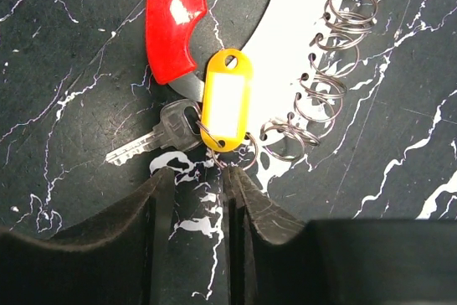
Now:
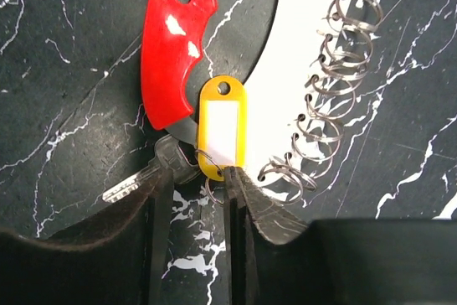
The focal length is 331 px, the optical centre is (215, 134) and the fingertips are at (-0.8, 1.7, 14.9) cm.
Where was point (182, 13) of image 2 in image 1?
out of view
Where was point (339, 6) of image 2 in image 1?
out of view
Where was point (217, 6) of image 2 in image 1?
out of view
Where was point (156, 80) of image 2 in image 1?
[162, 38]
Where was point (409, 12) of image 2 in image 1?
out of view
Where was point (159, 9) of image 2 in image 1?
out of view
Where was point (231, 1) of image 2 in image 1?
out of view
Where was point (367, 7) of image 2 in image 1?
out of view
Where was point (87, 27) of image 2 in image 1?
out of view
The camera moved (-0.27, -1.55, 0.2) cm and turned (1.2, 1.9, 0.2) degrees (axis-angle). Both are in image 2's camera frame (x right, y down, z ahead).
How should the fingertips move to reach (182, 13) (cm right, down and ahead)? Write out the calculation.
Same point in image 1: out of view, so can't triangulate
Estimated depth ≈ 14.0 cm
Right of the camera = (x - centre x) · depth / focal length = (182 - 215) · 14.0 / 331 = -1.4 cm
Down from the camera = (y - centre y) · depth / focal length = (13 - 134) · 14.0 / 331 = -5.1 cm
Offset = (right, down, depth) - fingertips = (-1.4, -5.1, 14.0) - (-0.8, 1.7, 14.9) = (-0.6, -6.8, -0.9) cm
Between the fingers? no
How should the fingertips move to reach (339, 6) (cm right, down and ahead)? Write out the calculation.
Same point in image 1: out of view, so can't triangulate
Estimated depth ≈ 15.5 cm
Right of the camera = (x - centre x) · depth / focal length = (339 - 215) · 15.5 / 331 = 5.8 cm
Down from the camera = (y - centre y) · depth / focal length = (6 - 134) · 15.5 / 331 = -6.0 cm
Offset = (right, down, depth) - fingertips = (5.8, -6.0, 15.5) - (-0.8, 1.7, 14.9) = (6.6, -7.7, 0.6) cm
Between the fingers? no
